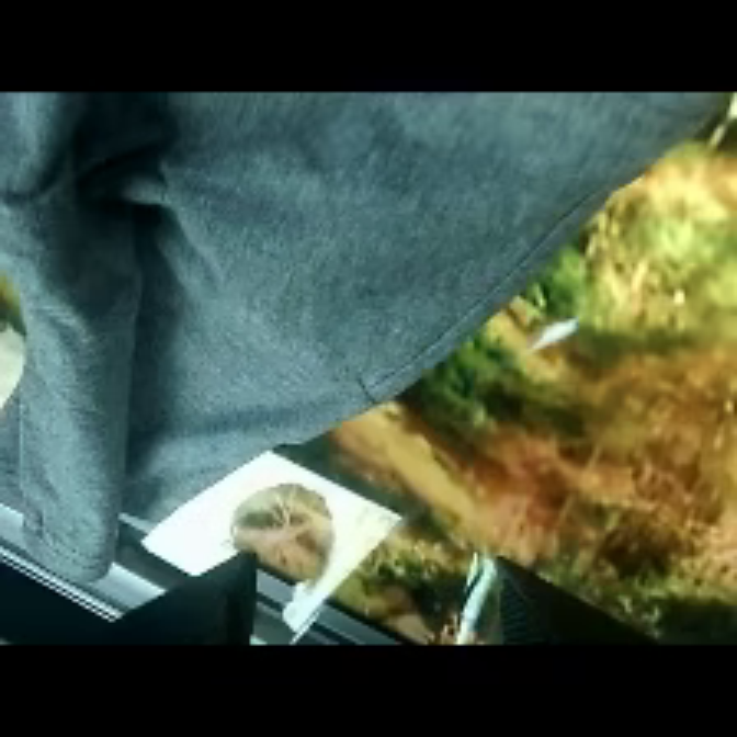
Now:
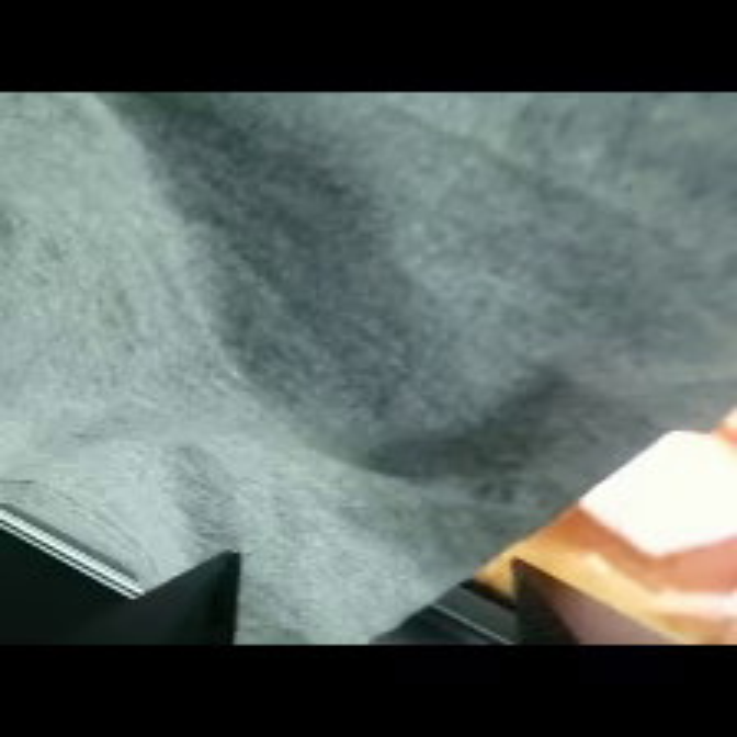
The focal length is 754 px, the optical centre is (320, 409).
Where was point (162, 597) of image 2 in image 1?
on the gripper
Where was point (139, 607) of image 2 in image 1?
on the gripper
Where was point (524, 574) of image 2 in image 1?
on the gripper
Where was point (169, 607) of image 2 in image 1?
on the gripper
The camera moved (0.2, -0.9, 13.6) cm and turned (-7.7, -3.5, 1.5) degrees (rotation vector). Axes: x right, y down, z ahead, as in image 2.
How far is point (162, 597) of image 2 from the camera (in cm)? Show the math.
Same point in image 1: it moves with the camera, so can't triangulate
Depth by eye ≈ 13.4 cm
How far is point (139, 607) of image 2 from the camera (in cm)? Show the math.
Same point in image 1: it moves with the camera, so can't triangulate
Depth by eye ≈ 12.9 cm
